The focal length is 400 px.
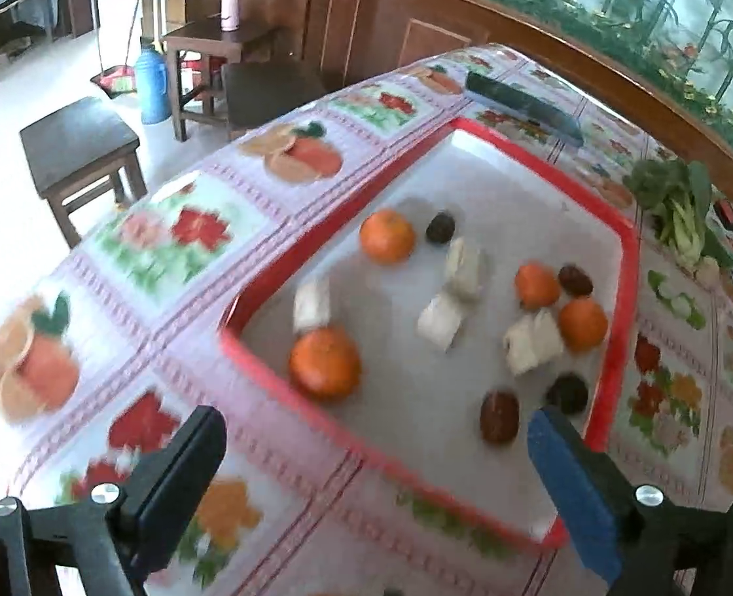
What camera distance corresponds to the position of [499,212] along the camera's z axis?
0.313m

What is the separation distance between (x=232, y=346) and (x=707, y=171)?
58.6 cm

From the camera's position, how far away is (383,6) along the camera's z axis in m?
1.150

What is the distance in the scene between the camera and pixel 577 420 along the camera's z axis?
212mm

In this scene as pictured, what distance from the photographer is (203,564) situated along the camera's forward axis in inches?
5.54

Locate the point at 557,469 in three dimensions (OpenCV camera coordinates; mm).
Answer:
(48, 44, 87)

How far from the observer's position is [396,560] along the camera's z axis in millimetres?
161

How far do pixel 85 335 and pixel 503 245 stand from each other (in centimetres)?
29.0

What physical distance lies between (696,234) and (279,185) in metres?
0.422

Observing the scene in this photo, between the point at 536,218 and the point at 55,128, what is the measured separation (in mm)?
1030

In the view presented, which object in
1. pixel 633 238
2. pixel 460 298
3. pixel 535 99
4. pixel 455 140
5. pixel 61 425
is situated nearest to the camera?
pixel 61 425

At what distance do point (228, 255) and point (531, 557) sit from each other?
0.250 m

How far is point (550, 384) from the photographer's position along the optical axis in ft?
0.754

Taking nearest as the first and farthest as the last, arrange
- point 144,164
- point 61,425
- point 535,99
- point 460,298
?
1. point 61,425
2. point 460,298
3. point 535,99
4. point 144,164

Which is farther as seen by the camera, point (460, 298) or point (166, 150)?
point (166, 150)

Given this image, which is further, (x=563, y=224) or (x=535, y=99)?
(x=535, y=99)

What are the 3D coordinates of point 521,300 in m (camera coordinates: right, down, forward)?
(0.103, 0.002, 0.253)

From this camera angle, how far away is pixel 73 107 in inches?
29.23

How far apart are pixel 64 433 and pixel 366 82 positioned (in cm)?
43.7

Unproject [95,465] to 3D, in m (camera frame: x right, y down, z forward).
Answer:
(-0.134, 0.082, 0.153)

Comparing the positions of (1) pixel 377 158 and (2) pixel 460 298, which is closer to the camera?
(2) pixel 460 298

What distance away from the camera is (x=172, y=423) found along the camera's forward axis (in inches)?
7.00

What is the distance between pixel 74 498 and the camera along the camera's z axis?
5.49 inches
